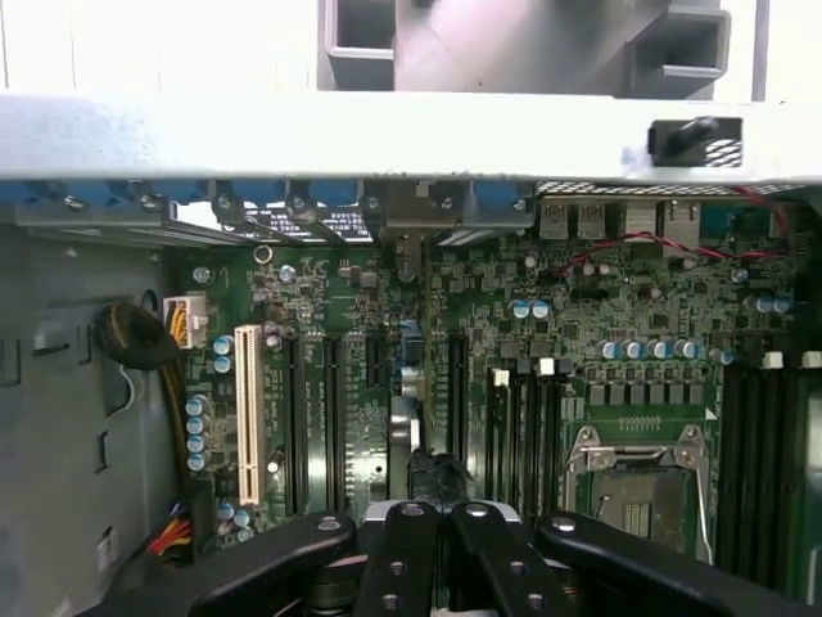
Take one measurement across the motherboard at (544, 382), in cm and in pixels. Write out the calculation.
Physical span ≈ 28.2 cm
Endpoints: (188, 382), (745, 382)
Span in pixels = 745 − 188 = 557 px
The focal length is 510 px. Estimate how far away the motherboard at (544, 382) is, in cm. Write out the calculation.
Distance from the camera = focal length × physical span ÷ span in pixels = 510 × 28.2 ÷ 557 = 25.8 cm
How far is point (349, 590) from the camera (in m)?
0.094
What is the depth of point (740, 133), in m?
0.103
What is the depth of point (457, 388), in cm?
25.3
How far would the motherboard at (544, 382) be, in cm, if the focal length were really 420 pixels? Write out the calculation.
Distance from the camera = focal length × physical span ÷ span in pixels = 420 × 28.2 ÷ 557 = 21.3 cm
